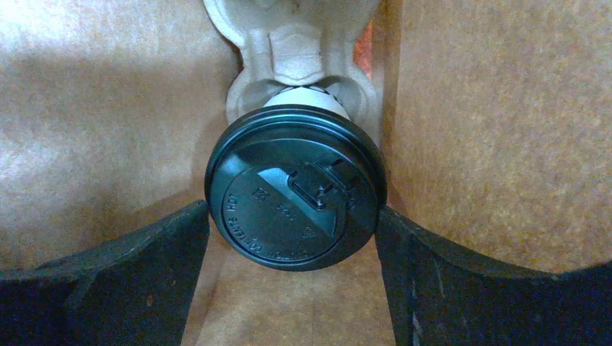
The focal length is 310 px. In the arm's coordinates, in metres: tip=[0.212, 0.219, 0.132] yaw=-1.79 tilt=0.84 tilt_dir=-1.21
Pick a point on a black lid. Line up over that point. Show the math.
Black lid: pixel (296, 182)
Where the gripper would land: (290, 208)
Error right in the picture ≈ -0.007 m
Error up in the picture ≈ 0.024 m
Picture right, in the arm's axes = (cos(yaw), sin(yaw)) = (cos(-1.79), sin(-1.79)) = (-0.217, -0.976)
Picture up, in the arm's axes = (-sin(yaw), cos(yaw)) = (0.976, -0.217)
Move = error right * picture right + error up * picture up = -0.007 * (-0.217, -0.976) + 0.024 * (0.976, -0.217) = (0.025, 0.002) m
New position = tip + move = (0.212, 0.219) + (0.025, 0.002) = (0.237, 0.221) m
Distance to move = sqrt(0.025^2 + 0.002^2) = 0.025 m
Lined up before moving (within 0.02 m)? 0.025 >= 0.02, so no
